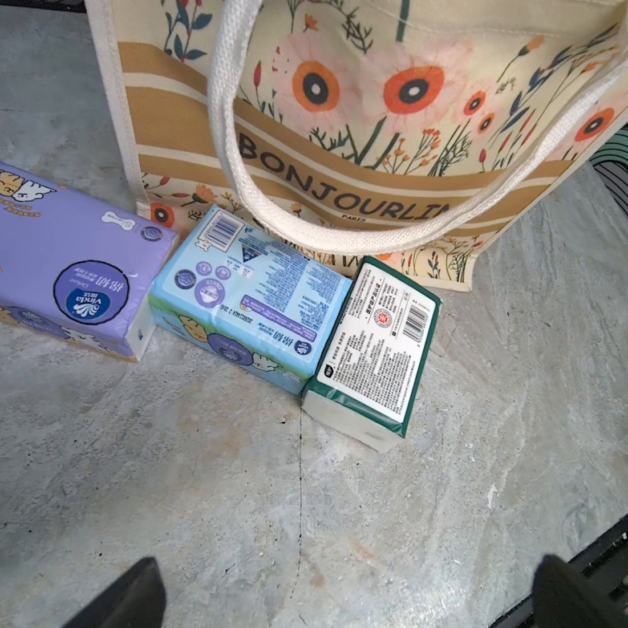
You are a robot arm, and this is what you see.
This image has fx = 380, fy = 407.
Which edge of the image, right or left, is the light blue pack at (246,303) closer to than the gripper is?
Left
Which direction, right or left from the camera's perspective, does the purple plastic-wrapped tissue pack at (40,267) travel if someone pushes it directly toward the green-white barcode pack at (377,349)?
Right
If the light blue pack at (246,303) tows the purple plastic-wrapped tissue pack at (40,267) behind it, which way is the pair heading in the image, right or left?
Right
